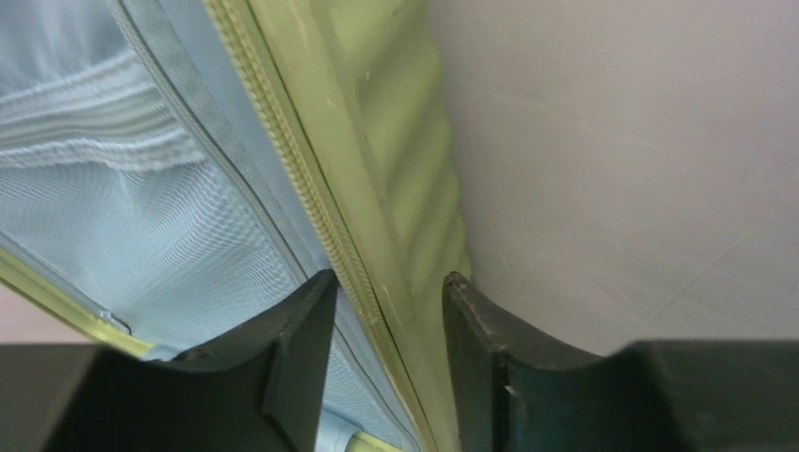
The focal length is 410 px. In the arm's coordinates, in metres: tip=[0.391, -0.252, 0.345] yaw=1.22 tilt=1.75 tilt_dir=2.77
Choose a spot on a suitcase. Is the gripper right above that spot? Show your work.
Suitcase: pixel (225, 164)
Where the gripper would land: (386, 280)
Offset right in the picture ≈ -0.049 m
Offset up in the picture ≈ 0.017 m
Picture right, in the arm's axes = (cos(yaw), sin(yaw)) = (cos(1.22), sin(1.22)) = (0.344, 0.939)
Picture up, in the arm's axes = (-sin(yaw), cos(yaw)) = (-0.939, 0.344)
Move = offset right × picture right + offset up × picture up = -0.049 × (0.344, 0.939) + 0.017 × (-0.939, 0.344) = (-0.033, -0.040) m
Goal = tip + move = (0.391, -0.252) + (-0.033, -0.040) = (0.358, -0.292) m
Length of the move = √((-0.033)² + (-0.040)²) = 0.052 m
Lined up (within 0.02 m)? 0.052 ≥ 0.02, so no
